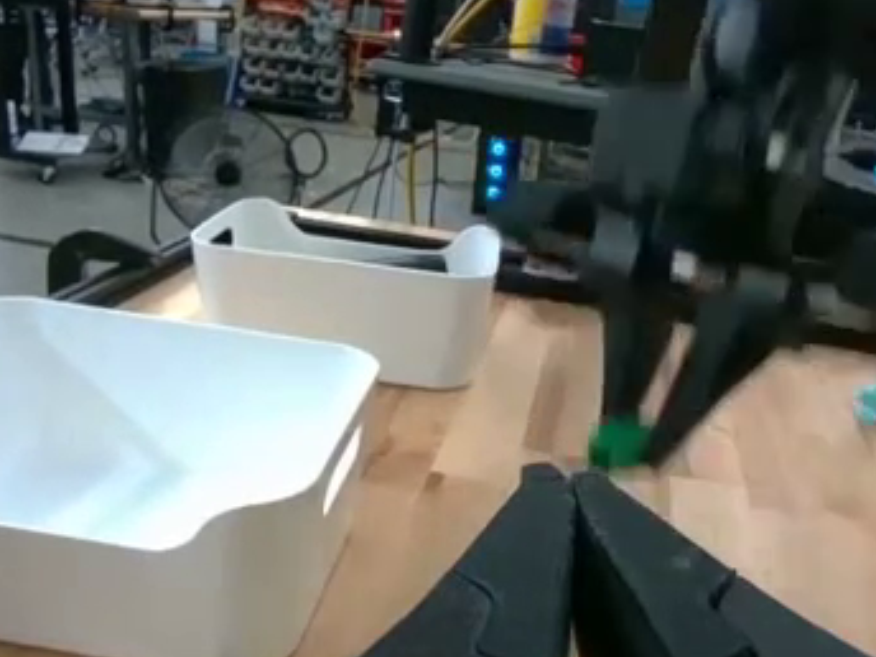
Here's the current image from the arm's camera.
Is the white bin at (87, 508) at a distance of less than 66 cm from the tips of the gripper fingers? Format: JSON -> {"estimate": true}
